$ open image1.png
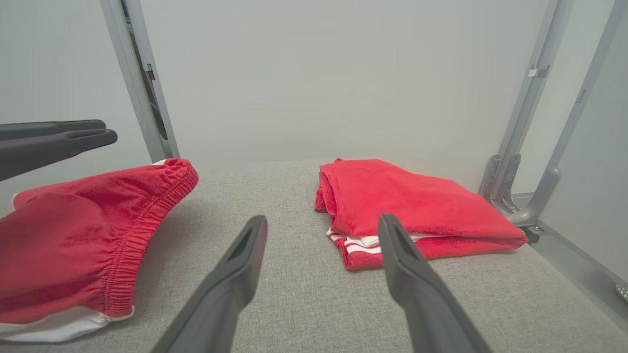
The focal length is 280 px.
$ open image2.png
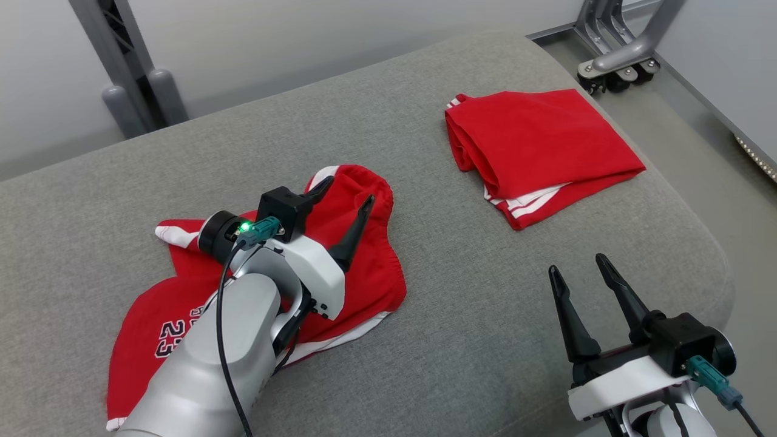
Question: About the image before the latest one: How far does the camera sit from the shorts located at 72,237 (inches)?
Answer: ~8.4 inches.

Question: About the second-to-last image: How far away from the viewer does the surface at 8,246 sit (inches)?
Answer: ~7.8 inches.

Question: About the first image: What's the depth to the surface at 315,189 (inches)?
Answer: ~16.4 inches.

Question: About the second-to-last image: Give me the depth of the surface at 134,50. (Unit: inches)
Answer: ~25.1 inches.

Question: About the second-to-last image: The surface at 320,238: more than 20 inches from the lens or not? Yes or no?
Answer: No.

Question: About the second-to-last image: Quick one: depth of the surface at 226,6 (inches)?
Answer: ~24.6 inches.

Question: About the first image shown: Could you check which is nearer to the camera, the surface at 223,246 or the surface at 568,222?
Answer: The surface at 223,246.

